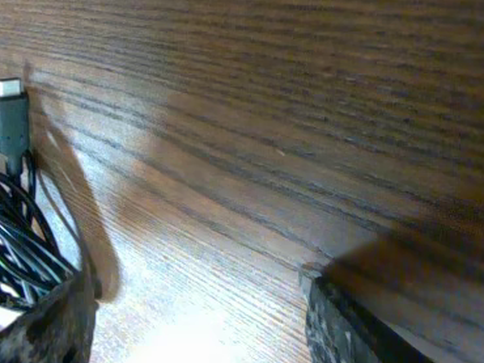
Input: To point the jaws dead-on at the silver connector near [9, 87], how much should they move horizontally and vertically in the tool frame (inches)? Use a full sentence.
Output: In gripper coordinates, pointing the fingers straight at the silver connector near [9, 87] calls for a shift of 2.9 inches left and 0.9 inches up.
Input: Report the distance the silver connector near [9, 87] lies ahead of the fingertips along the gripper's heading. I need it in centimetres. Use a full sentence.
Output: The forward distance from the fingertips along the gripper's pointing direction to the silver connector near [9, 87] is 7.9 centimetres.
